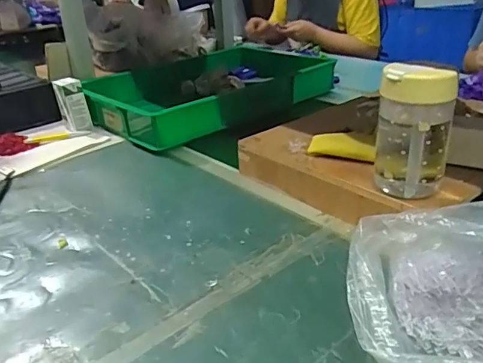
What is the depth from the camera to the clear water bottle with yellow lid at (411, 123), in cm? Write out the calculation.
Opposite edges: (422, 66), (402, 198)
Real size parallel to the image plane ~ 15.9 cm
Size in the image = sqrt((422 - 402)**2 + (198 - 66)**2) = 134 px
Focal length ~ 470 px
Distance from the camera = focal length * real size / size in the image = 470 * 15.9 / 134 = 55.8 cm
